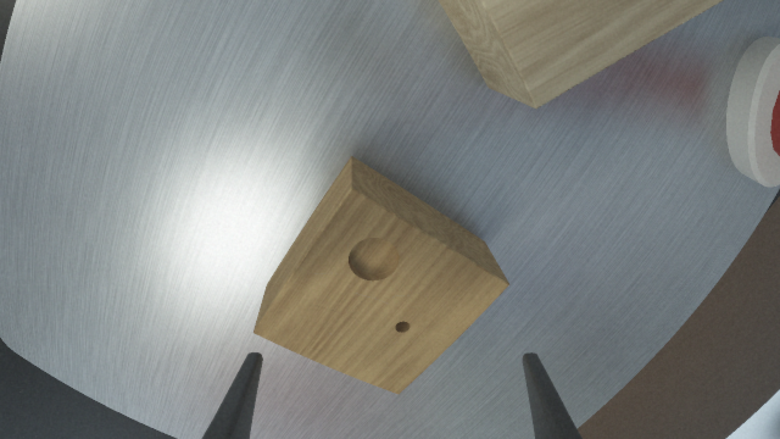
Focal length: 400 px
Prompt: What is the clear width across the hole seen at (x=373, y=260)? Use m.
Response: 0.02 m.

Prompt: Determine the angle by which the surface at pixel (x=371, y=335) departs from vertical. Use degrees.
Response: 90°.

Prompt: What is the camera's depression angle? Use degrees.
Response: 63°.

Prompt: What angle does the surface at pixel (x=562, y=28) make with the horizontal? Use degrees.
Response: 0°.

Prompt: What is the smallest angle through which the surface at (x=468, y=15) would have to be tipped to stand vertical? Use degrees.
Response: 0°.

